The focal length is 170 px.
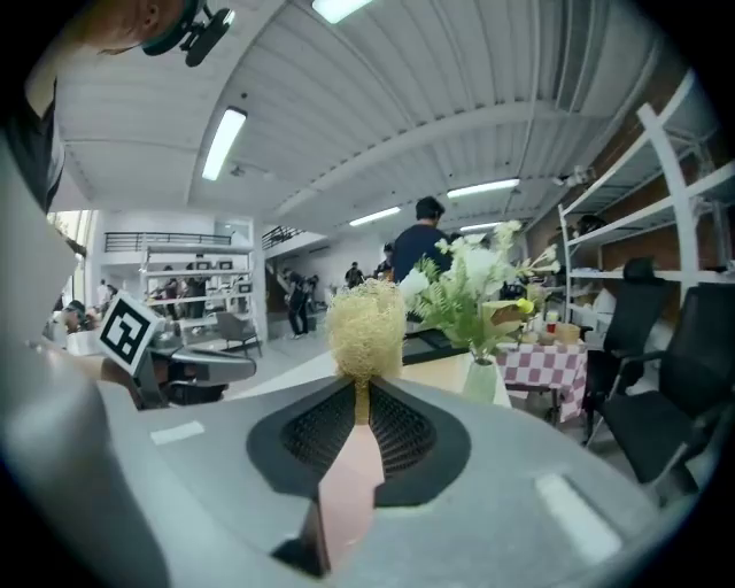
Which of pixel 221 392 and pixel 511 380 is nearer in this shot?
pixel 221 392

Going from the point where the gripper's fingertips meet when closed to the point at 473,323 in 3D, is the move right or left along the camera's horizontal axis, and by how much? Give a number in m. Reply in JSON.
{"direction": "right", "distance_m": 0.167}

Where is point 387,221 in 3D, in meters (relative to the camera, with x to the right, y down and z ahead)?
(0.689, -1.885, 4.670)

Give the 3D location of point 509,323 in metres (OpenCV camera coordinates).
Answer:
(0.215, 0.052, 0.208)

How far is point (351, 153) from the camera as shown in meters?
2.121

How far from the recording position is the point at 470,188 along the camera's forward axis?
2.423 meters

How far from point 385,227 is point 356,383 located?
5231 mm

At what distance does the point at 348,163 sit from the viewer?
227.5 centimetres

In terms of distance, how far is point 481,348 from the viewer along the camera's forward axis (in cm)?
23.1

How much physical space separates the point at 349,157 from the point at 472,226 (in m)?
3.813

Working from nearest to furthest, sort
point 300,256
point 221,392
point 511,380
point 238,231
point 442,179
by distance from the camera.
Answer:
point 221,392 < point 511,380 < point 442,179 < point 238,231 < point 300,256

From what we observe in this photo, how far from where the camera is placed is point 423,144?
5.675 feet

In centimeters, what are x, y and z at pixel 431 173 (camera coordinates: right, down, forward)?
(120.8, -202.4, 263.4)

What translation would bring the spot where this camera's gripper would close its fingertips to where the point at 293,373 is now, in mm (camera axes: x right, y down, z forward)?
(-213, 218, 386)

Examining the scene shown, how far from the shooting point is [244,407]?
2.17 inches

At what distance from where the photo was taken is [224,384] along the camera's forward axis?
17.3 centimetres

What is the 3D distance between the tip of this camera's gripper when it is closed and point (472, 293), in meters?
0.170

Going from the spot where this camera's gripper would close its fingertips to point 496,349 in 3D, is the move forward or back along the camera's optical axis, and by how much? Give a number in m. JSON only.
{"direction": "forward", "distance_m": 0.114}

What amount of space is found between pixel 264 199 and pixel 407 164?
2780 mm

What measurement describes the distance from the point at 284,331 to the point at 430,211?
3849 millimetres

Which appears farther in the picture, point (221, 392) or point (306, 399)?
point (221, 392)

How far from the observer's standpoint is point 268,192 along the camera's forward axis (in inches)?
110.30

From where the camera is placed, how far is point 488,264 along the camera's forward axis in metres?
0.174

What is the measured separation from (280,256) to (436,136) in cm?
467.7

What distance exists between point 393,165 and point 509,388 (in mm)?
3095

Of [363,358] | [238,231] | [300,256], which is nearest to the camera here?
[363,358]

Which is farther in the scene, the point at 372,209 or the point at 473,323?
the point at 372,209
